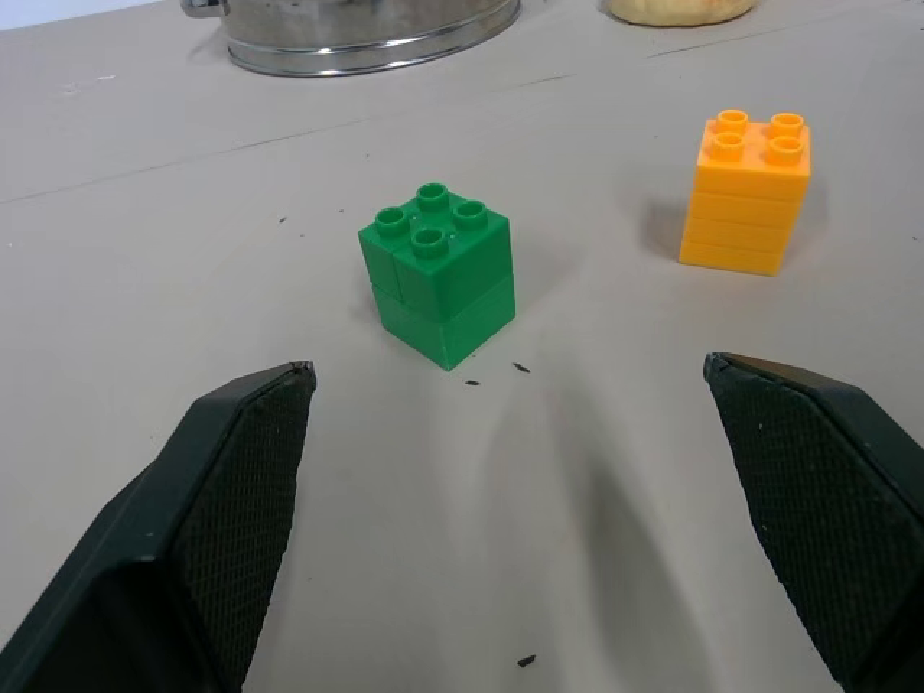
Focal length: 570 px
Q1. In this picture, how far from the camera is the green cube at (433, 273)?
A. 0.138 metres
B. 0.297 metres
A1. A

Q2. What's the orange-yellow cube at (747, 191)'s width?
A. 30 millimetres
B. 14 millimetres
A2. A

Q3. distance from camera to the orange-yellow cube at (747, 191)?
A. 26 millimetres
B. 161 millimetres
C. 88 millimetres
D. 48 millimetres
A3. B

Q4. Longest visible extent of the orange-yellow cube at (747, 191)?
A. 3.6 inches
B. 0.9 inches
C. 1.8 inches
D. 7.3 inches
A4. C

